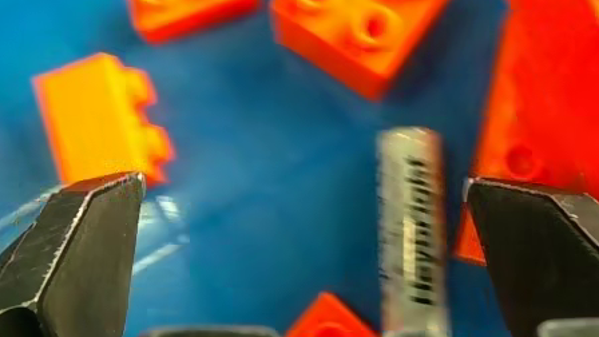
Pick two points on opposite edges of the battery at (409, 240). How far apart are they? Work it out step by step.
Actual size ≈ 1.5 cm
Opposite edges: (378, 241), (443, 239)
Size in pixels = √((443 - 378)² + (241 - 239)²) = 65 px
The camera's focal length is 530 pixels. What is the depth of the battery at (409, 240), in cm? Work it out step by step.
Depth = focal length · actual size / size in pixels = 530 · 1.5 / 65 = 12.2 cm
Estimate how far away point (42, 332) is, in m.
0.061
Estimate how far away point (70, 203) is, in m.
0.078
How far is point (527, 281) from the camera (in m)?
0.083
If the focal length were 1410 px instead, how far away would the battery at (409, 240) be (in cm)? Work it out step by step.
Depth = focal length · actual size / size in pixels = 1410 · 1.5 / 65 = 32.5 cm
